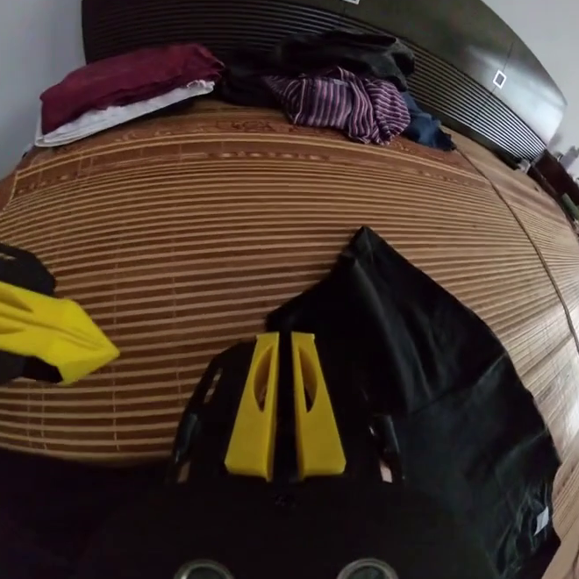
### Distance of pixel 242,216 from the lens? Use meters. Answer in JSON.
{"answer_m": 0.284}

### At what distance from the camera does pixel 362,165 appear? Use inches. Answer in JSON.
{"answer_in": 16.2}

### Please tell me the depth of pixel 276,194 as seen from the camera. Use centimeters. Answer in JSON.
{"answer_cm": 31.7}

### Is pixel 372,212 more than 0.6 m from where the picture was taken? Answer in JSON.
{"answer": false}

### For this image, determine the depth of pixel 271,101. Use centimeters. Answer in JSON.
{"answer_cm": 46.1}

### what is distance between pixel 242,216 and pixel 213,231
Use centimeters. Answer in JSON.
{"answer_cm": 4.2}

